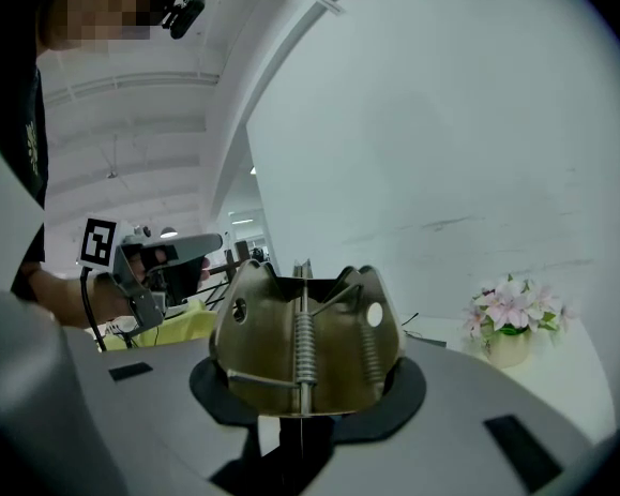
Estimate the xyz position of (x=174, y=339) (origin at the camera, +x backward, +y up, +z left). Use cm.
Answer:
(-102.0, -77.4, 114.1)

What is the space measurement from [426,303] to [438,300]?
0.040 metres

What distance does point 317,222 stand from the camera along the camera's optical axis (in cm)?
74.5

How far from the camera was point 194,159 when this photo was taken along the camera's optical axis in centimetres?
338.2

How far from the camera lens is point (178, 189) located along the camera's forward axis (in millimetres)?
4253

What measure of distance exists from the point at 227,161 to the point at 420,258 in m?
2.018

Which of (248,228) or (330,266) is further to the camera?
(248,228)

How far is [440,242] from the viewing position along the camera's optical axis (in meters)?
0.369

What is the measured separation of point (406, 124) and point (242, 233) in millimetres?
5528

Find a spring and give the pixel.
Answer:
[301,345]

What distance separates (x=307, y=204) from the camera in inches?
30.16

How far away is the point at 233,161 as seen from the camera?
1.647 metres

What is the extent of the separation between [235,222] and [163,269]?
5.250 m

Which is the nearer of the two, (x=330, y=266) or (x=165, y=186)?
(x=330, y=266)

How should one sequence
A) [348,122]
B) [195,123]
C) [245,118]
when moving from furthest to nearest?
[195,123]
[245,118]
[348,122]

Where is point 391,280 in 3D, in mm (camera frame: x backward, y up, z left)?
(-514, -111, -278)

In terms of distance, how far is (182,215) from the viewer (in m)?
5.616

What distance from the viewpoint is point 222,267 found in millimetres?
1981
